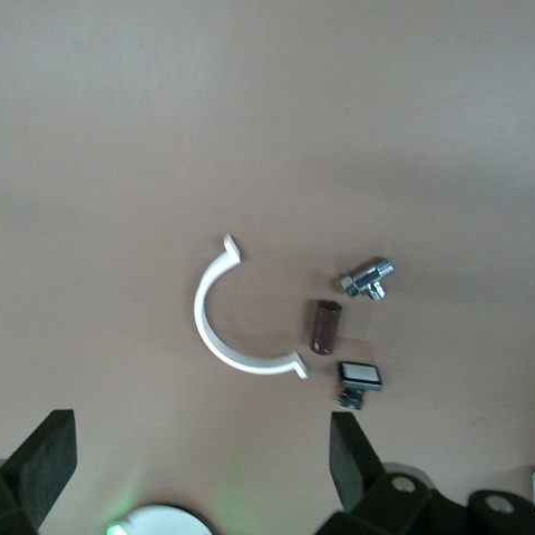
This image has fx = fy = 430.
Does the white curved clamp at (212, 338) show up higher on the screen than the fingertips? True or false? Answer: True.
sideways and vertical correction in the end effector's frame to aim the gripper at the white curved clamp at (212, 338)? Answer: Left: 1.2 centimetres; down: 5.3 centimetres.
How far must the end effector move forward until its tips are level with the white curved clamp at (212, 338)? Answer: 37.1 centimetres.
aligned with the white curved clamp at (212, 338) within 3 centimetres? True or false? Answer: False.
